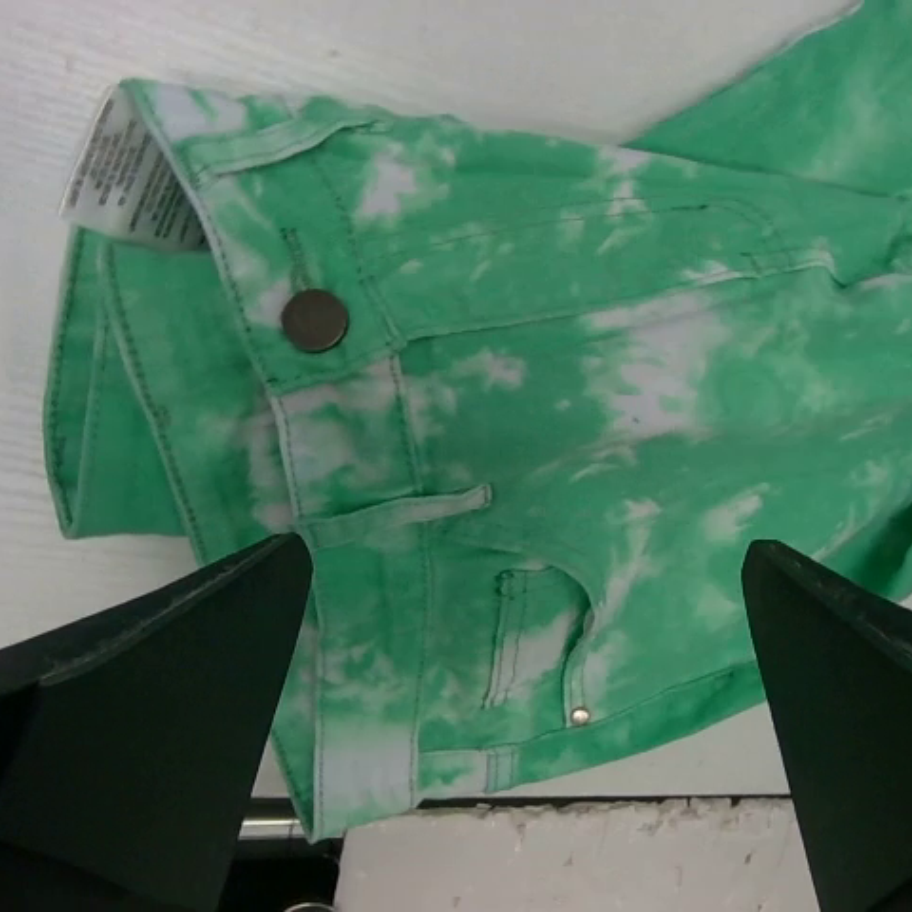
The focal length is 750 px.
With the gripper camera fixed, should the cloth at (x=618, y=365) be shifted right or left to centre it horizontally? left
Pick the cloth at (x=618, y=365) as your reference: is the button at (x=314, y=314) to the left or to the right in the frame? left
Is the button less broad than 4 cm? Yes
